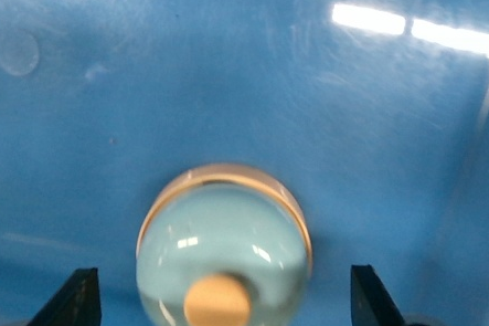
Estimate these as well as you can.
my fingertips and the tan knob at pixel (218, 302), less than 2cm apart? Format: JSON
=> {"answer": false}
